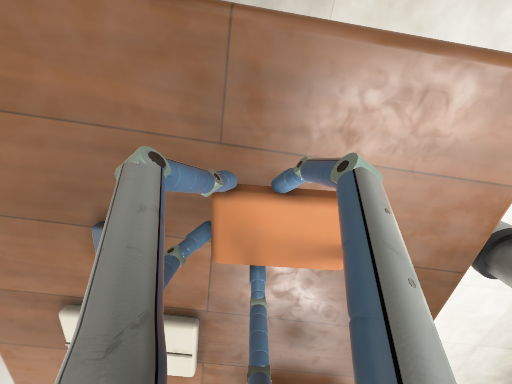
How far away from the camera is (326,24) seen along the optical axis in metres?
0.20

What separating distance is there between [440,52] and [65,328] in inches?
24.57

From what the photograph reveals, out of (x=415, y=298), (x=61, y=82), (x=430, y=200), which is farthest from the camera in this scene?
(x=430, y=200)

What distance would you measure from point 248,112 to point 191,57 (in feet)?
0.26

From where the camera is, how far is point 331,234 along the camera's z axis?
160 millimetres

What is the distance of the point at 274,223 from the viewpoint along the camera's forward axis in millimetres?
156

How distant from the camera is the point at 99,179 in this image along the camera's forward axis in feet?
0.83

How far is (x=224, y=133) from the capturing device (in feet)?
0.76

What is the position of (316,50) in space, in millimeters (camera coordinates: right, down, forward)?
(61, -144, 203)

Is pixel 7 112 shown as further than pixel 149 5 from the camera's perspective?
Yes

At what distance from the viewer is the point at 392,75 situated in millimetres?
211

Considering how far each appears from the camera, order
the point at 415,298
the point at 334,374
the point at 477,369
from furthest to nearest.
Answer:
the point at 477,369
the point at 334,374
the point at 415,298

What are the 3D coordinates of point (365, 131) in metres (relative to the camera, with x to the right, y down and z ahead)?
(0.127, -0.070, 0.231)

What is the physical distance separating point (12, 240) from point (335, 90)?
47.7 centimetres

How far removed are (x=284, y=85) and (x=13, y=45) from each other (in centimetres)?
27.9

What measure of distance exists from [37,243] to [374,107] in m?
0.48

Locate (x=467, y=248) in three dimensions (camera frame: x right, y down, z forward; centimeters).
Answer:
(30.5, 8.2, 28.8)

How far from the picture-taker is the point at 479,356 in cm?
169.7

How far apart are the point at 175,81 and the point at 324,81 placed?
0.16 m

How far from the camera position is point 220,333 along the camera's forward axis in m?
0.36

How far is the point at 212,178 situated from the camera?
0.11m

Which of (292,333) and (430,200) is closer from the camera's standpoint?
(430,200)

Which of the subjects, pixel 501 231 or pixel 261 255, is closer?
pixel 261 255
